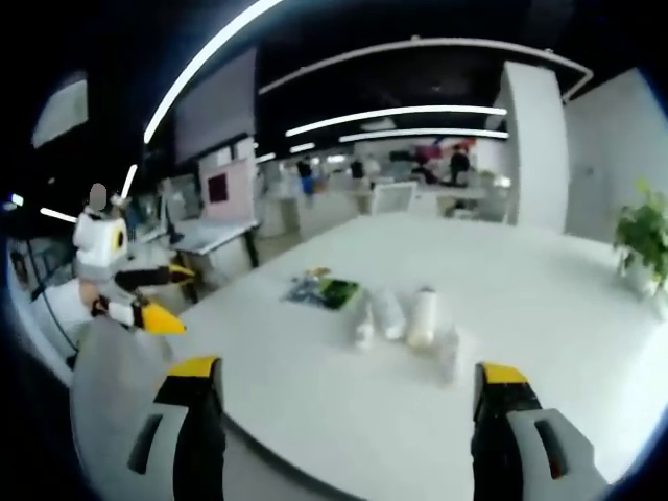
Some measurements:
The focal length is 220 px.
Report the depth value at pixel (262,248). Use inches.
~128.9 in
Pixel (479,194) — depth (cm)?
~235.2 cm
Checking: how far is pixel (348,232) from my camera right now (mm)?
~1008 mm
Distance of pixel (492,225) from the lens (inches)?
~36.2 in
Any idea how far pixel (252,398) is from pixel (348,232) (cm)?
~83.4 cm
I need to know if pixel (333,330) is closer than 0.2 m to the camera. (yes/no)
no
